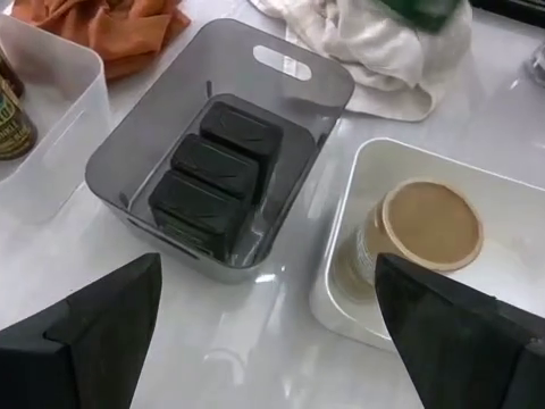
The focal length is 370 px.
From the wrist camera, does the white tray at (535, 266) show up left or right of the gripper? right
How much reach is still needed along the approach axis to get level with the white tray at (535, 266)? 190 mm
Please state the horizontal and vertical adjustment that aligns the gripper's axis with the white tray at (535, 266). right: 252 mm, down: 103 mm
